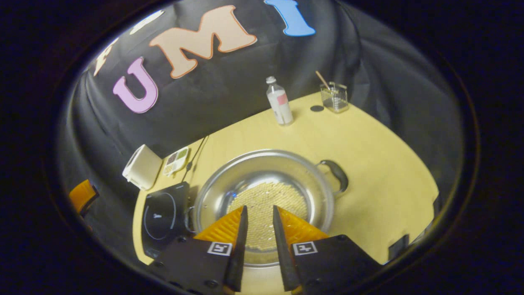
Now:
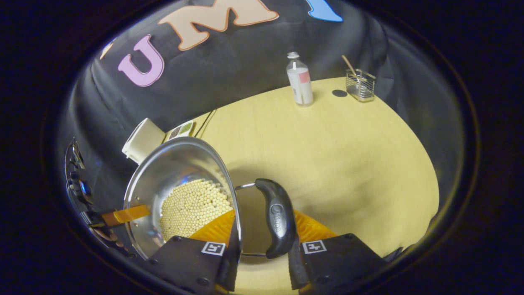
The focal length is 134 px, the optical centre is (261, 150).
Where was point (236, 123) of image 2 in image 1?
[228, 146]
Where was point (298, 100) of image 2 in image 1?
[280, 121]
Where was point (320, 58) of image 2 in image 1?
[296, 76]
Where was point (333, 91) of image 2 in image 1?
[311, 107]
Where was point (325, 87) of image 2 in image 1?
[304, 105]
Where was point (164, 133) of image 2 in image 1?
[162, 159]
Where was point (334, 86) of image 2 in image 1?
[312, 102]
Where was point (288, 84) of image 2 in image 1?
[269, 106]
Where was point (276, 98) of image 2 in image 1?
[261, 121]
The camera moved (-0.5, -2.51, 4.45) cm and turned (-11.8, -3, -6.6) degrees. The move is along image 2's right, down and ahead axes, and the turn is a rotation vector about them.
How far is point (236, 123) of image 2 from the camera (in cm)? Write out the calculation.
Same point in image 1: (228, 146)
Lens distortion: too large to triangulate
Depth by eye ≈ 44.4 cm
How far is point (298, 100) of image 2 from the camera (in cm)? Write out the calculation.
Same point in image 1: (280, 121)
Lens distortion: too large to triangulate
Depth by eye ≈ 36.8 cm
